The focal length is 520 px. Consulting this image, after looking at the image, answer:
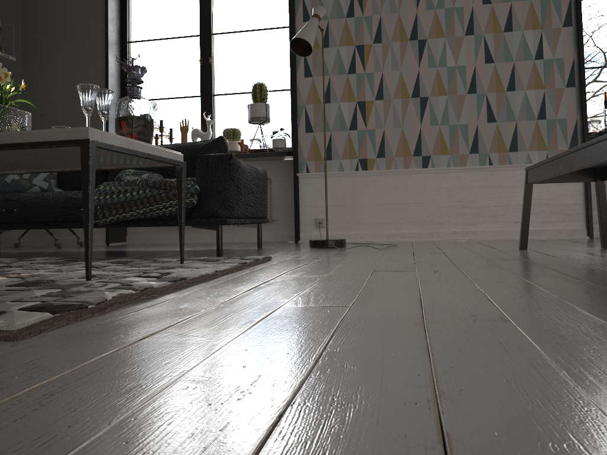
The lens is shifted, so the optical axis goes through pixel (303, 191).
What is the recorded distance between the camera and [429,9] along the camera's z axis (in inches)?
173

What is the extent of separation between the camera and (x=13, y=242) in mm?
4965

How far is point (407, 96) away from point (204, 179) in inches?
84.6

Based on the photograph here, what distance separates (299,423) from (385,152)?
13.1 feet

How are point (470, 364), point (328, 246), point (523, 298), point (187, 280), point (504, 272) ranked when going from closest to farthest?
point (470, 364) → point (523, 298) → point (187, 280) → point (504, 272) → point (328, 246)

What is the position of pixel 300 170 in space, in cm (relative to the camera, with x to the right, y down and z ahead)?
(-2, -19, 454)

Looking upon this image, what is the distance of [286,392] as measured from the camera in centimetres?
60

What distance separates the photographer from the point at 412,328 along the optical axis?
0.94 metres

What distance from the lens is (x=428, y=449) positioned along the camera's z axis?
45 centimetres

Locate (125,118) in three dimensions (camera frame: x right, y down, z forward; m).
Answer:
(-0.74, -0.31, 2.19)

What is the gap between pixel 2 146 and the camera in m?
1.71

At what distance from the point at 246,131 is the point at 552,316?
36689 mm

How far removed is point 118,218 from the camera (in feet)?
9.53

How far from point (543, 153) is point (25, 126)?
12.0ft

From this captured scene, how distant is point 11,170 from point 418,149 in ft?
9.90

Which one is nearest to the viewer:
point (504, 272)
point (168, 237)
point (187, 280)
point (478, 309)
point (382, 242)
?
point (478, 309)

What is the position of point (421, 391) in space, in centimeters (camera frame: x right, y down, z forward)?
(13, 23, 60)

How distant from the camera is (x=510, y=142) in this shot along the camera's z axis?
13.8 feet

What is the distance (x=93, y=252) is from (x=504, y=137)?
10.7 feet

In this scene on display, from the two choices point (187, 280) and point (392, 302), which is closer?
point (392, 302)

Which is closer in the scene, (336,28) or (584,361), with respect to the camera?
(584,361)

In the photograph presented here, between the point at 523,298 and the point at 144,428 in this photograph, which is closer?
the point at 144,428

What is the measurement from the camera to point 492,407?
53 cm
